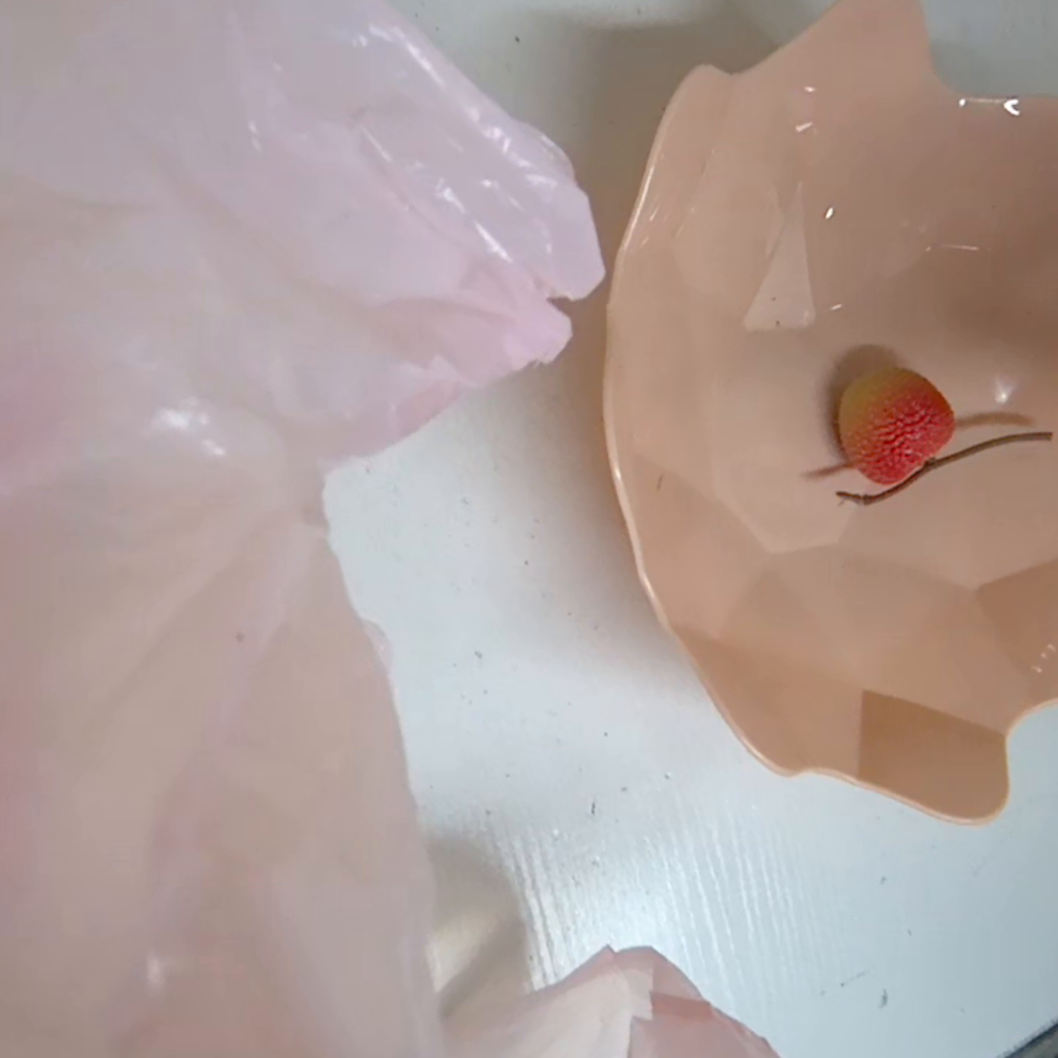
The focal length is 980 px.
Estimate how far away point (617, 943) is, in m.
0.34
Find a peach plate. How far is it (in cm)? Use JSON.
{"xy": [854, 227], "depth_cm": 37.1}
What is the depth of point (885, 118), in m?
0.34
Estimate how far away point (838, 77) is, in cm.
32.7
